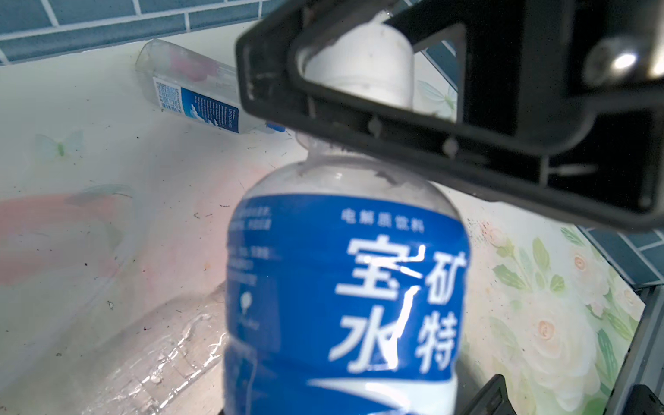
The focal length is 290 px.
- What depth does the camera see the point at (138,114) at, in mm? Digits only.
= 348
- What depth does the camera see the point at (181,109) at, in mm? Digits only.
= 348
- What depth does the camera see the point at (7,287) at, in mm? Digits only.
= 234
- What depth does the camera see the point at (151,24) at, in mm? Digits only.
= 423
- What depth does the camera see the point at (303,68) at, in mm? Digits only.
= 67
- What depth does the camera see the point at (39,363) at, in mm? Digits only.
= 216
